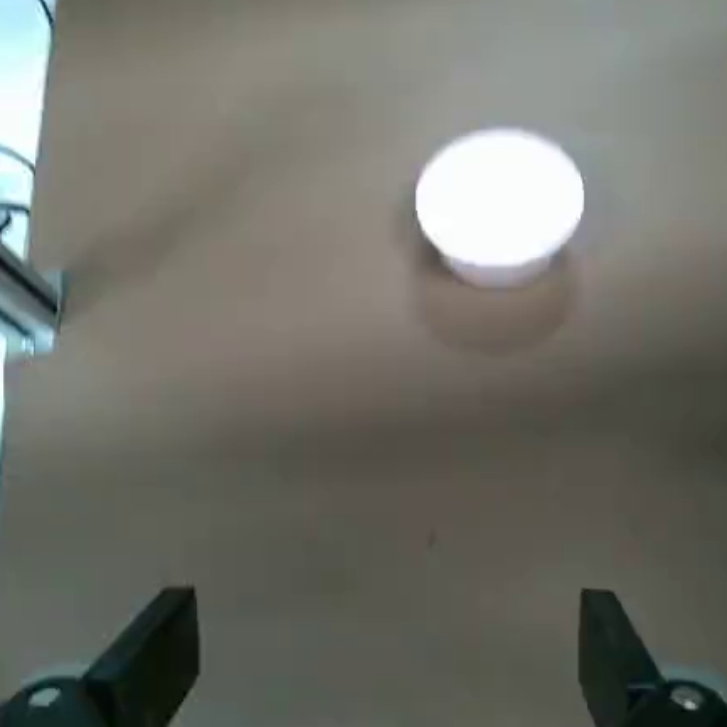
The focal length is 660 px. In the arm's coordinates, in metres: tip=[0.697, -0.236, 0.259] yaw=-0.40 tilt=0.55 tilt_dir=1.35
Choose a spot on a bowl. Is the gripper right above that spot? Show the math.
Bowl: at (500, 206)
Spot straight below the gripper: (468, 644)
Offset right in the image ~ 0.031 m
Offset up in the image ~ 0.290 m
Image right, in the arm's axes = (cos(yaw), sin(yaw)) = (cos(-0.40), sin(-0.40)) = (0.921, -0.389)
Image up, in the arm's axes = (-sin(yaw), cos(yaw)) = (0.389, 0.921)
Move = offset right * image right + offset up * image up = 0.031 * (0.921, -0.389) + 0.290 * (0.389, 0.921) = (0.141, 0.255) m
Goal = tip + move = (0.697, -0.236) + (0.141, 0.255) = (0.838, 0.019) m
Length of the move = sqrt(0.141**2 + 0.255**2) = 0.291 m
Lined up (within 0.02 m)? 0.291 >= 0.02, so no
